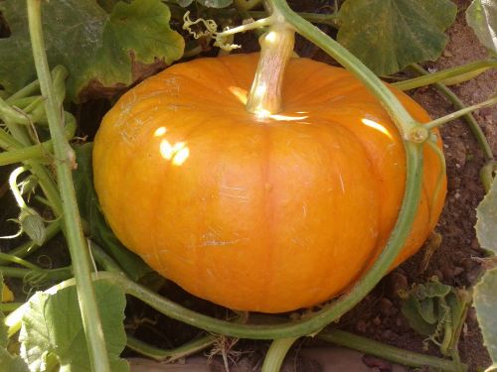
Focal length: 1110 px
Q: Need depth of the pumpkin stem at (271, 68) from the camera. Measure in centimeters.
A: It's roughly 92.0 cm from the lens.
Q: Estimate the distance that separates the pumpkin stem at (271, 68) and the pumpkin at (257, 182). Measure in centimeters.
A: About 11.4 cm apart.
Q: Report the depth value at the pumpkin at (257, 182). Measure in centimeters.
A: About 85.7 cm from the camera.
